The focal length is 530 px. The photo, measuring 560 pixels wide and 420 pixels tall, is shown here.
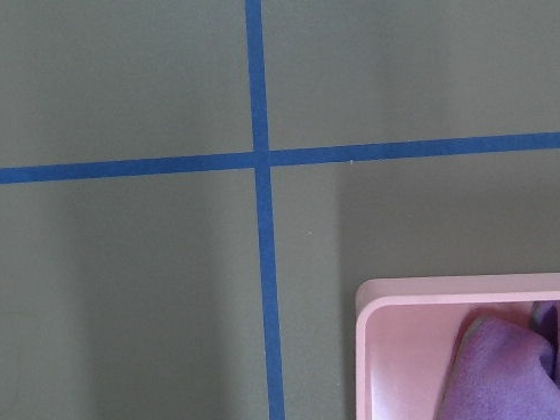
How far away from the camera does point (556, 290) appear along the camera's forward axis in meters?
0.259

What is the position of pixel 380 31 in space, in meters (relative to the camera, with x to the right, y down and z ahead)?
(0.062, -0.111, 0.330)

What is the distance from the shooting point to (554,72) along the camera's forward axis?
32.7cm

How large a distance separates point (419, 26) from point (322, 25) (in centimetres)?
6.0

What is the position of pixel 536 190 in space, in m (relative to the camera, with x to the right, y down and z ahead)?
(0.162, -0.013, 0.330)

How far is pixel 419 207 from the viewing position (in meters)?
0.334

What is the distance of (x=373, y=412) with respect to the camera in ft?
1.110

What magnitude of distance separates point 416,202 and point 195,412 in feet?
0.652

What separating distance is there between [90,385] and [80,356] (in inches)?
0.80

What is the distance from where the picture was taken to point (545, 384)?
284 millimetres

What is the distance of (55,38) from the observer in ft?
1.114

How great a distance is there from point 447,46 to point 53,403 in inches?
13.54

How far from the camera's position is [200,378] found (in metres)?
0.344

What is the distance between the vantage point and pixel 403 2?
32.9 centimetres

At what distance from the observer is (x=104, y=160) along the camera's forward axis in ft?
1.119

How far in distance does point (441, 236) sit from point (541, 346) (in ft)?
0.280

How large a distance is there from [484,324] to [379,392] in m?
0.079

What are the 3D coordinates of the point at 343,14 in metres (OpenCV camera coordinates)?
(0.040, -0.121, 0.331)
